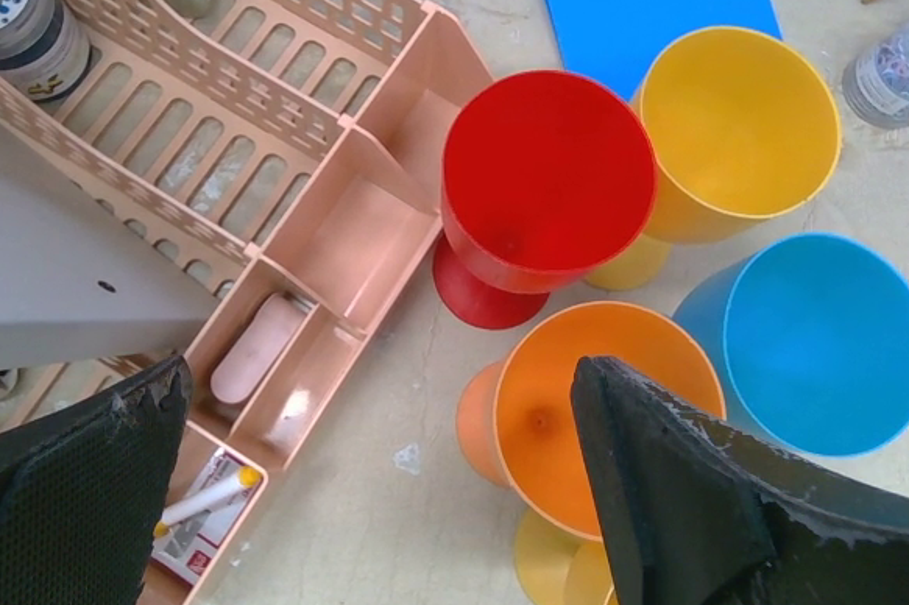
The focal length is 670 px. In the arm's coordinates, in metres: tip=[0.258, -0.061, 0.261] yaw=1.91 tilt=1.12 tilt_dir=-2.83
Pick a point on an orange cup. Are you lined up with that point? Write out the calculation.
Orange cup: pixel (519, 431)
Where the gripper would land if lowered straight down: (387, 424)
Gap right in the picture ≈ 0.064 m
Gap up in the picture ≈ -0.006 m
Picture right, in the arm's axes = (cos(yaw), sin(yaw)) = (cos(1.91), sin(1.91)) = (-0.333, 0.943)
Picture up, in the arm's axes = (-sin(yaw), cos(yaw)) = (-0.943, -0.333)
Move = gap right × picture right + gap up × picture up = 0.064 × (-0.333, 0.943) + (-0.006) × (-0.943, -0.333) = (-0.016, 0.062) m
New position = tip + move = (0.258, -0.061) + (-0.016, 0.062) = (0.242, 0.001) m
Length of the move = √((-0.016)² + 0.062²) = 0.064 m
Lined up (within 0.02 m)? 0.064 ≥ 0.02, so no
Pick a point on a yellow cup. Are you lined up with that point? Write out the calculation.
Yellow cup: pixel (735, 106)
Where the gripper would land if lowered straight down: (387, 424)
Gap right in the picture ≈ 0.157 m
Gap up in the picture ≈ 0.140 m
Picture right, in the arm's axes = (cos(yaw), sin(yaw)) = (cos(1.91), sin(1.91)) = (-0.333, 0.943)
Picture up, in the arm's axes = (-sin(yaw), cos(yaw)) = (-0.943, -0.333)
Move = gap right × picture right + gap up × picture up = 0.157 × (-0.333, 0.943) + 0.140 × (-0.943, -0.333) = (-0.184, 0.101) m
New position = tip + move = (0.258, -0.061) + (-0.184, 0.101) = (0.074, 0.040) m
Length of the move = √((-0.184)² + 0.101²) = 0.210 m
Lined up (within 0.02 m)? 0.210 ≥ 0.02, so no
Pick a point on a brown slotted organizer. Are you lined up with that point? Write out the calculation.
Brown slotted organizer: pixel (248, 130)
Where the gripper would land if lowered straight down: (387, 424)
Gap right in the picture ≈ -0.092 m
Gap up in the picture ≈ 0.179 m
Picture right, in the arm's axes = (cos(yaw), sin(yaw)) = (cos(1.91), sin(1.91)) = (-0.333, 0.943)
Picture up, in the arm's axes = (-sin(yaw), cos(yaw)) = (-0.943, -0.333)
Move = gap right × picture right + gap up × picture up = -0.092 × (-0.333, 0.943) + 0.179 × (-0.943, -0.333) = (-0.138, -0.146) m
New position = tip + move = (0.258, -0.061) + (-0.138, -0.146) = (0.120, -0.207) m
Length of the move = √((-0.138)² + (-0.146)²) = 0.201 m
Lined up (within 0.02 m)? 0.201 ≥ 0.02, so no
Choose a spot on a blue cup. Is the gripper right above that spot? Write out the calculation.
Blue cup: pixel (803, 320)
Where the gripper would land if lowered straight down: (387, 424)
Gap right in the picture ≈ 0.185 m
Gap up in the picture ≈ 0.042 m
Picture right, in the arm's axes = (cos(yaw), sin(yaw)) = (cos(1.91), sin(1.91)) = (-0.333, 0.943)
Picture up, in the arm's axes = (-sin(yaw), cos(yaw)) = (-0.943, -0.333)
Move = gap right × picture right + gap up × picture up = 0.185 × (-0.333, 0.943) + 0.042 × (-0.943, -0.333) = (-0.101, 0.160) m
New position = tip + move = (0.258, -0.061) + (-0.101, 0.160) = (0.157, 0.099) m
Length of the move = √((-0.101)² + 0.160²) = 0.189 m
Lined up (within 0.02 m)? 0.189 ≥ 0.02, so no
